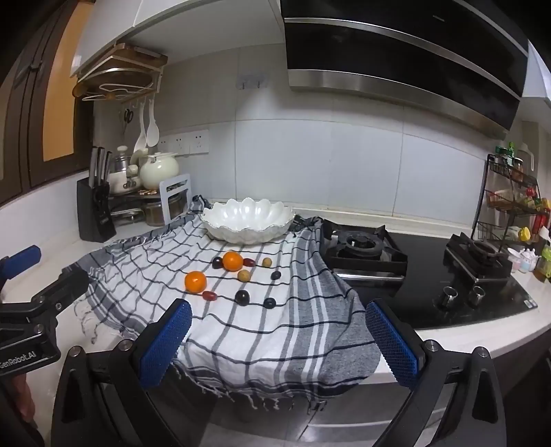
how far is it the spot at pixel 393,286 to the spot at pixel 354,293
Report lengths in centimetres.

Somewhere around 12.2 centimetres.

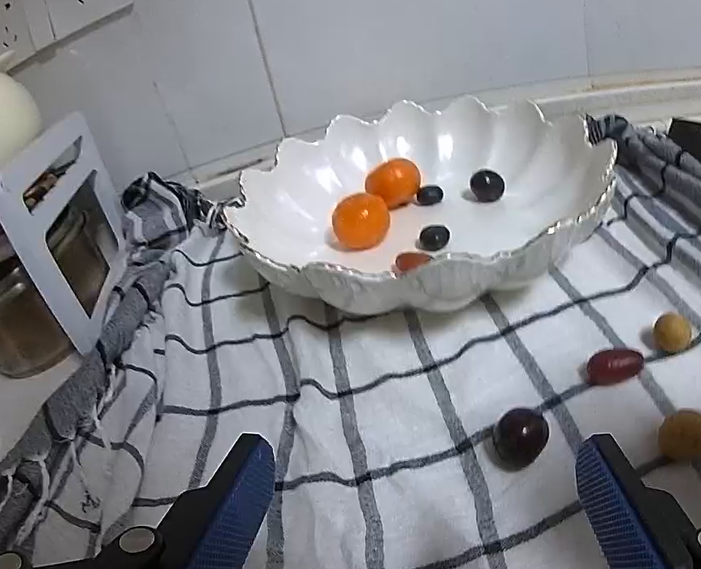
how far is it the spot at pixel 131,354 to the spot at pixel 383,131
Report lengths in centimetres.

Somewhere around 30.0 centimetres.

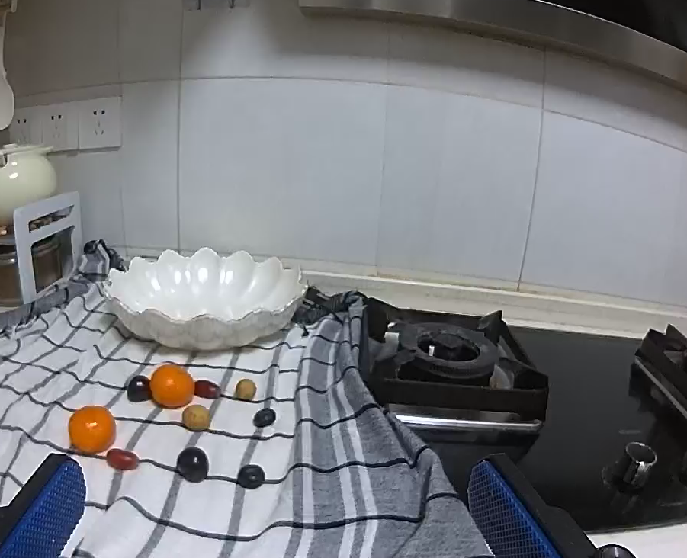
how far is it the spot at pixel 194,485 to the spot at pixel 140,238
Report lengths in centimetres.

Somewhere around 55.0 centimetres.

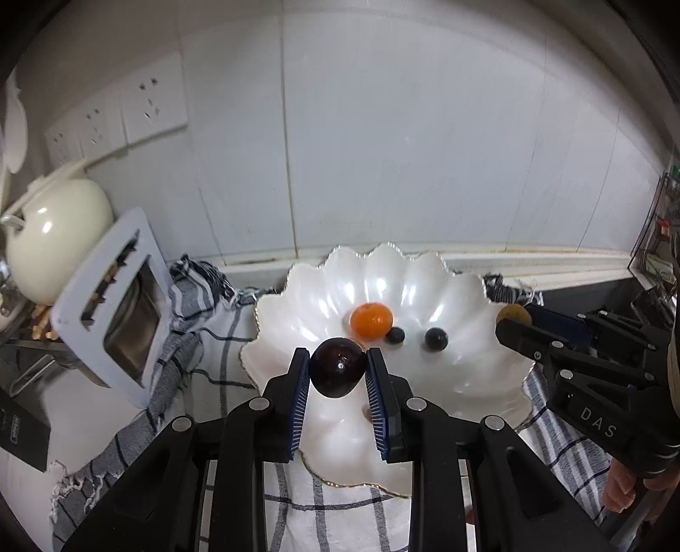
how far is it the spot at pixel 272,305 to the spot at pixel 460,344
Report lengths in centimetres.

Somewhere around 22.0 centimetres.

